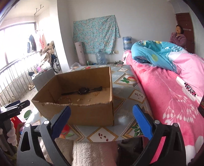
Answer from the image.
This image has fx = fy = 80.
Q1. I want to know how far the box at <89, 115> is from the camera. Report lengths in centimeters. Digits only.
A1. 19.1

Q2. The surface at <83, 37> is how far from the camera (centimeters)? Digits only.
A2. 196.9

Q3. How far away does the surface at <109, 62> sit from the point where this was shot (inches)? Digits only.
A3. 89.0

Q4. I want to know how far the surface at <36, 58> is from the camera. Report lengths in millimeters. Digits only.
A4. 2010

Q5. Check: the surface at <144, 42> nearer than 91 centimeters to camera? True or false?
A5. true

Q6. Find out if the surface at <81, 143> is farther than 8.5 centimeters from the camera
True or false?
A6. true

